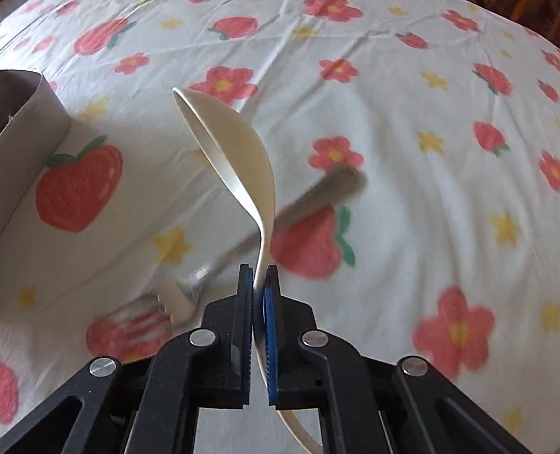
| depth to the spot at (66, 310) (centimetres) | 16.0 |
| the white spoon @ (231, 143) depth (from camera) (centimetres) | 12.9 |
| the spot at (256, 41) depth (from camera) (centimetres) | 26.3 |
